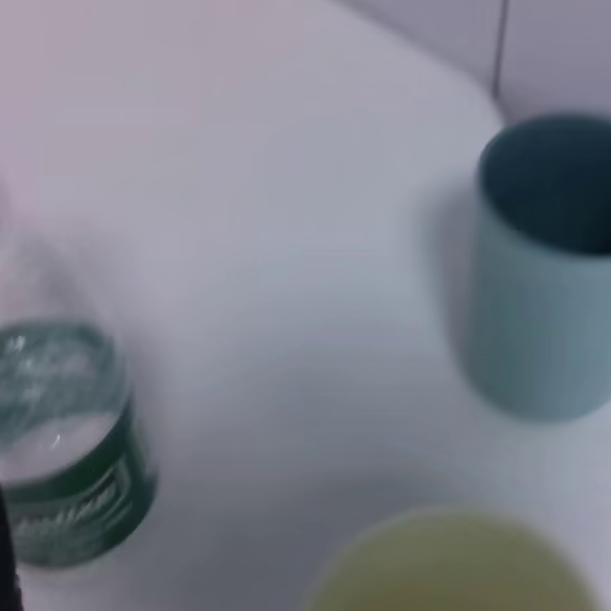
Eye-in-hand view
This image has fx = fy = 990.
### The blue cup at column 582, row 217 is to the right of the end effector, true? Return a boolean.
True

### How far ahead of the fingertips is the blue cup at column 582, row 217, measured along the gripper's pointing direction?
Estimated 286 millimetres.

